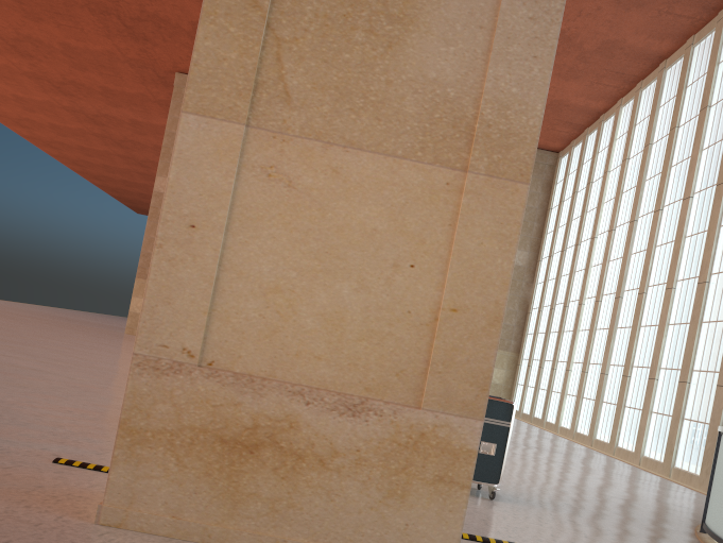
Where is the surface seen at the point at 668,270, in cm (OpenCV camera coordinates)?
(1199, -4, 3645)

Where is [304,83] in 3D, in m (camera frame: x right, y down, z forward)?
(-0.48, -1.59, 8.16)

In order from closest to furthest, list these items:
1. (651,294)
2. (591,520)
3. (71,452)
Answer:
(71,452), (591,520), (651,294)

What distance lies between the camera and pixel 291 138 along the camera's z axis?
26.6ft

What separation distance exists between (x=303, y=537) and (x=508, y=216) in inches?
128

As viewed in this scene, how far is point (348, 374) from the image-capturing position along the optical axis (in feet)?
26.1

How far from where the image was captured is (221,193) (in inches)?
316

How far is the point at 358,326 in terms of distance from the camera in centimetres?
800

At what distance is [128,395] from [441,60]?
3.89 m

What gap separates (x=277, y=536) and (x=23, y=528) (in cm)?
200

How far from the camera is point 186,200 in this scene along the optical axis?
26.3 ft

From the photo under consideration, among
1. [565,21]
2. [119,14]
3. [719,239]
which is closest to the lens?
[719,239]

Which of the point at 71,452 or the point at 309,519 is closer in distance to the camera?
the point at 309,519

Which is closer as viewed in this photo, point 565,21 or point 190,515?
point 190,515

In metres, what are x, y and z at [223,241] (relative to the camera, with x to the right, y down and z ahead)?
(-1.17, -0.25, 8.04)

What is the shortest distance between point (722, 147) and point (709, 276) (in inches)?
197

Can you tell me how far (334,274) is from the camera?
8.04 metres

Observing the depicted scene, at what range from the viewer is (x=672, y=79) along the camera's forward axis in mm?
41428

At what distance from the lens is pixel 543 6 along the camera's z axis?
27.0 ft

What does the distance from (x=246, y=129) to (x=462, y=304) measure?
2356 mm

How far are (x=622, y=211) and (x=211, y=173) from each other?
3919 centimetres

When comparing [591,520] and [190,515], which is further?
[591,520]

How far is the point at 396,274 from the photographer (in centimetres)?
805
